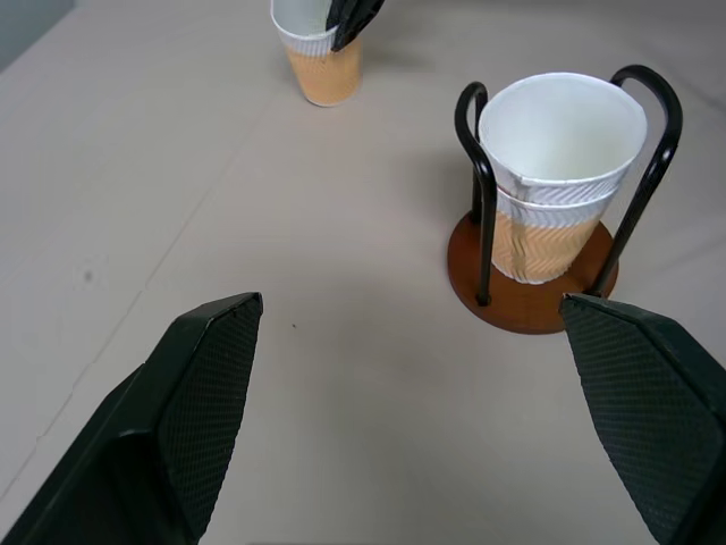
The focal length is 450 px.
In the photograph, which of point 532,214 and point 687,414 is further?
point 532,214

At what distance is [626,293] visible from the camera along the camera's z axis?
0.920 feet

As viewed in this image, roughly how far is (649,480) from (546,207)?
15.6cm

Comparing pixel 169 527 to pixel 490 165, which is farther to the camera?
pixel 490 165

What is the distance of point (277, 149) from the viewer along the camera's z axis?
413 millimetres

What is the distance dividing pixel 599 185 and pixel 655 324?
5.64 inches

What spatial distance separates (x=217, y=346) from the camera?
0.077 m

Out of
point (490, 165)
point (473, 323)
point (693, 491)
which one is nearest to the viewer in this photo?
point (693, 491)

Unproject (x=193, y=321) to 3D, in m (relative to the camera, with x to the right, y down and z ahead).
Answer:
(-0.029, 0.008, 0.077)

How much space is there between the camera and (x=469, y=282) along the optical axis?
29.7cm

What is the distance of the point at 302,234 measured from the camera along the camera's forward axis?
35.7cm

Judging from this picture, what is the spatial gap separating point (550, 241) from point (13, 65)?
2.466ft

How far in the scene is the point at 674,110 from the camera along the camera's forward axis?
0.191m

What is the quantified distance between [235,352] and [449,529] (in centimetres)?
20.1

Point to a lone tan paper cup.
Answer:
(322, 64)

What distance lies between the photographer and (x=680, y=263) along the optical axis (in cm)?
28.0

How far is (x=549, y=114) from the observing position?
0.234m

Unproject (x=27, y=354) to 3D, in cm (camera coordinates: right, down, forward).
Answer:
(-27.3, 6.6, 35.9)
